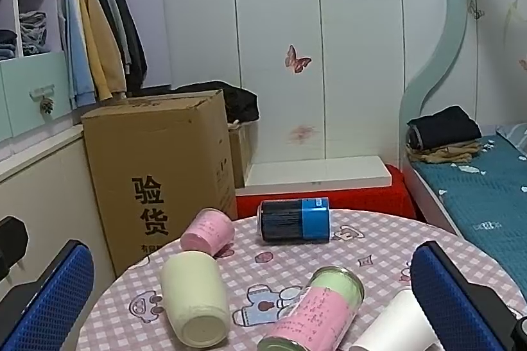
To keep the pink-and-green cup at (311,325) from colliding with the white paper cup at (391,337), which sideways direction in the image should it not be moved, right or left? Right
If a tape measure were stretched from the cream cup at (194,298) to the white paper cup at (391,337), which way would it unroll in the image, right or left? Right
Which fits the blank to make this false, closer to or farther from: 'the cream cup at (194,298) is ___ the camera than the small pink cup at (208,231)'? Farther from
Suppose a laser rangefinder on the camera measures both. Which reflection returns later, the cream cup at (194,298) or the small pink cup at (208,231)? The small pink cup
